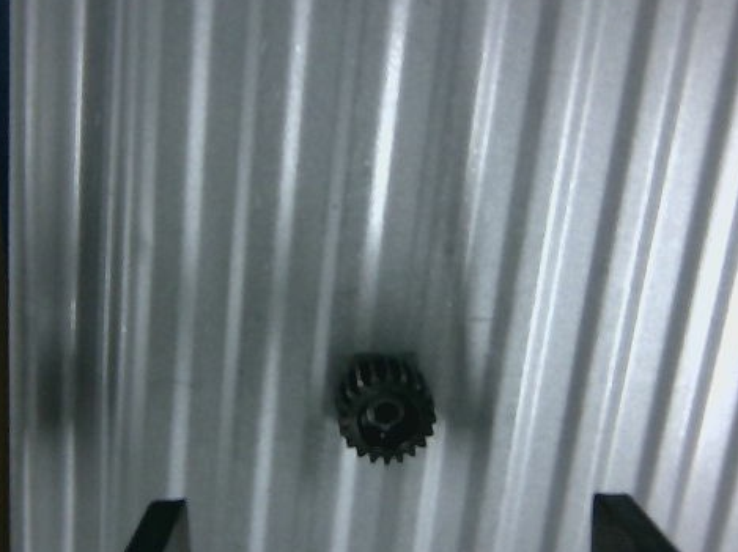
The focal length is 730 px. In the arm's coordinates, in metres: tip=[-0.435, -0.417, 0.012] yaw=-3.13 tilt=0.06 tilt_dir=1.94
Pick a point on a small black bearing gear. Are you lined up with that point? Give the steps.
Small black bearing gear: pixel (383, 397)
Going straight down, the gripper lands at: (380, 488)
Offset right in the image ≈ 0.000 m
Offset up in the image ≈ 0.027 m
Image right, in the arm's axes = (cos(yaw), sin(yaw)) = (cos(-3.13), sin(-3.13)) = (-1.000, -0.012)
Image up, in the arm's axes = (-sin(yaw), cos(yaw)) = (0.012, -1.000)
Move = offset right · image right + offset up · image up = 0.000 · (-1.000, -0.012) + 0.027 · (0.012, -1.000) = (0.000, -0.027) m
Goal = tip + move = (-0.435, -0.417) + (0.000, -0.027) = (-0.435, -0.444) m
Length of the move = √(0.000² + (-0.027)²) = 0.027 m
Lined up (within 0.02 m)? 0.027 ≥ 0.02, so no
